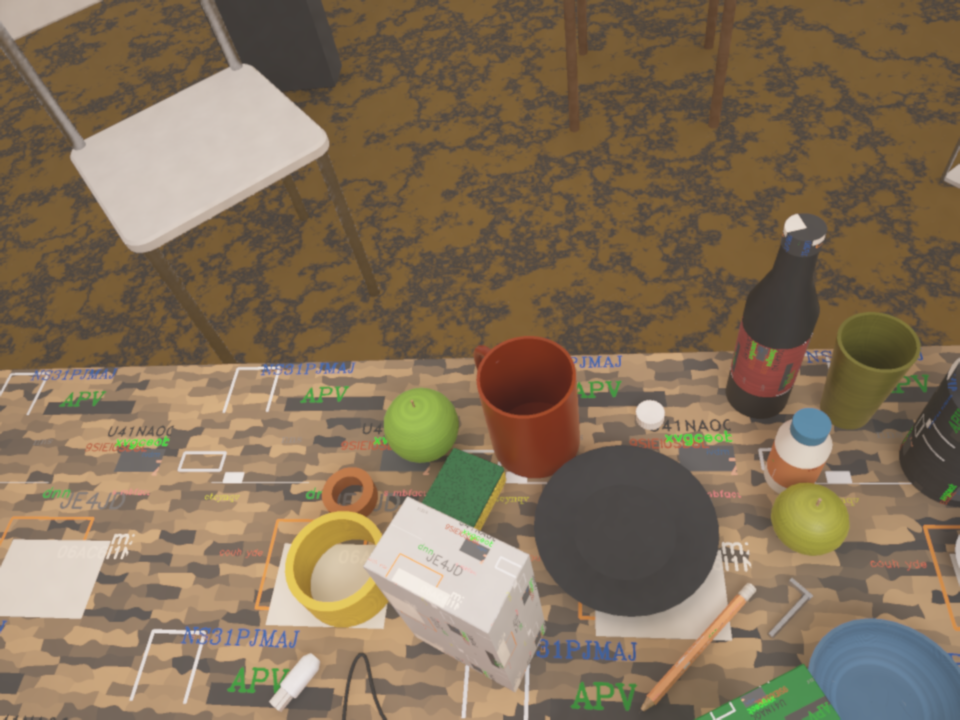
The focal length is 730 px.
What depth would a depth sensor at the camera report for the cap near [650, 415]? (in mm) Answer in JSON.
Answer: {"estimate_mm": 727}
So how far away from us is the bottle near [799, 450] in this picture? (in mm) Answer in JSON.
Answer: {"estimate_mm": 614}
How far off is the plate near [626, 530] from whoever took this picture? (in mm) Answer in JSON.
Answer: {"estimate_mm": 669}
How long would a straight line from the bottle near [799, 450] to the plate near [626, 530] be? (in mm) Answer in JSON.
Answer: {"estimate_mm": 166}
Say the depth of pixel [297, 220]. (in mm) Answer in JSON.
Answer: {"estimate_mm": 2017}
